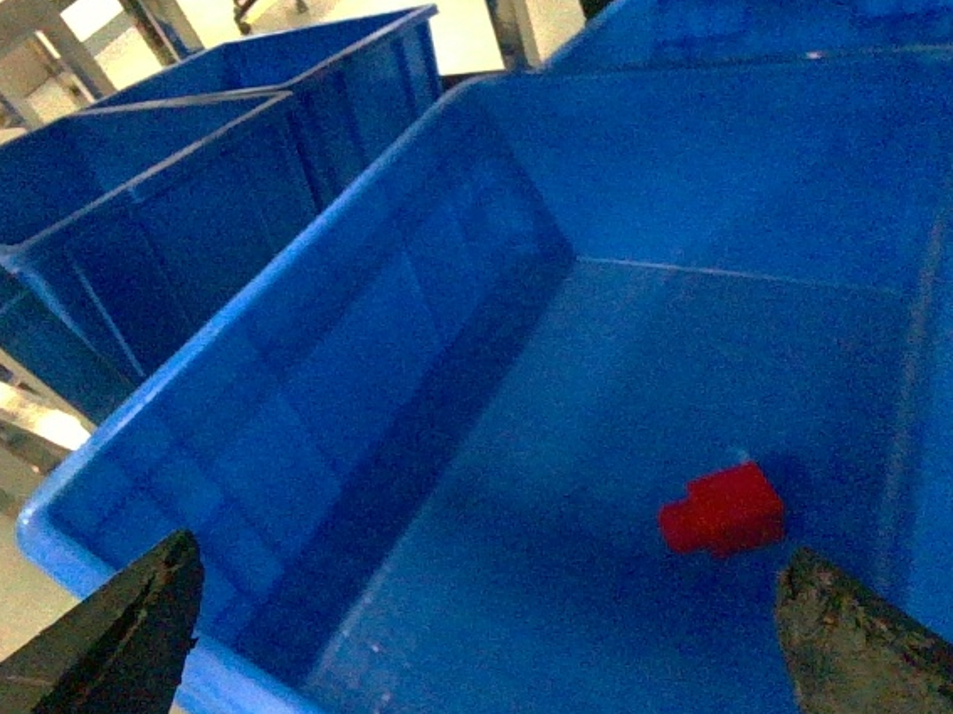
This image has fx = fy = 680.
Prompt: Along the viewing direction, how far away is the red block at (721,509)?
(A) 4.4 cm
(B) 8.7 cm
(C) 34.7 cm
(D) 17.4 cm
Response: C

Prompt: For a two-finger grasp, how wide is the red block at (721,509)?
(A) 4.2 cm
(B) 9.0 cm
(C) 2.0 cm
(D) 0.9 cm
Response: A

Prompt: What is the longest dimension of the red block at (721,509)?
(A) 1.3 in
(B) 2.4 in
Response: B

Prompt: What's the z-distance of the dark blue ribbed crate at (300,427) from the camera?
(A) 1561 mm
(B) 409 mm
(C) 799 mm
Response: B

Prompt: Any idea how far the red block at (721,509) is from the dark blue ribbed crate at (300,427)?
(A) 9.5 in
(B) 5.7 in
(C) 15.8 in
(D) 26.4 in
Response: A

